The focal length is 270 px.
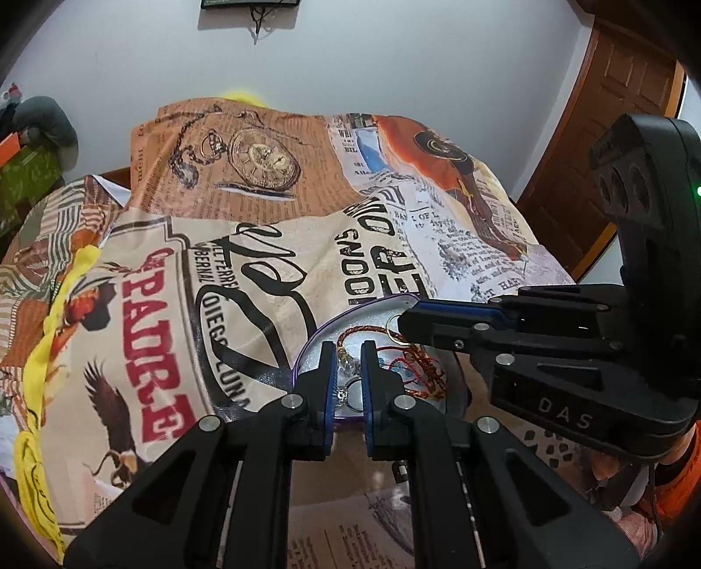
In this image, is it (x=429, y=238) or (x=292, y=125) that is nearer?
(x=429, y=238)

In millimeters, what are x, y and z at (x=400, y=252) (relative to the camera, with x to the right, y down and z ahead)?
(47, -29, 256)

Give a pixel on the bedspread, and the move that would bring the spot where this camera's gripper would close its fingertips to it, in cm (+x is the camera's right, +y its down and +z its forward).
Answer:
[263,263], offset (-7.4, -5.1, 8.9)

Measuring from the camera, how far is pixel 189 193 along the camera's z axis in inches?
11.85

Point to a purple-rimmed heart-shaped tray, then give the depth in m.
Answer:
[307,346], 0.146 m

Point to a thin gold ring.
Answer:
[397, 328]

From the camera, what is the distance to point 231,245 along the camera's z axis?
23.5cm

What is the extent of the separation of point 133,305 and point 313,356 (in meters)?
0.133

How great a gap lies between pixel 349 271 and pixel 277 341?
84mm

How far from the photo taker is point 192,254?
0.658 feet

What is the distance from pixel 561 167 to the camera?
4.496 feet

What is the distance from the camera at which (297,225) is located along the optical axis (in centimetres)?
31.5

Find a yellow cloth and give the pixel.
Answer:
(40, 350)

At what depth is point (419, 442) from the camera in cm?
6.1

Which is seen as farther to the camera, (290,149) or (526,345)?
(290,149)

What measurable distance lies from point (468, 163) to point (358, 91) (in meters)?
0.835

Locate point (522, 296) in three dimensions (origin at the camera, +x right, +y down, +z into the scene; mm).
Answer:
(95, 8, 128)

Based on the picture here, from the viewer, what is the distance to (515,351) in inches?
3.37

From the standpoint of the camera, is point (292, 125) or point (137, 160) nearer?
point (137, 160)

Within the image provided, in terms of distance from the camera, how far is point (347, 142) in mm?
565

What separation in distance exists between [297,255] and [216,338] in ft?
0.377

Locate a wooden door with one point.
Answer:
[584, 109]
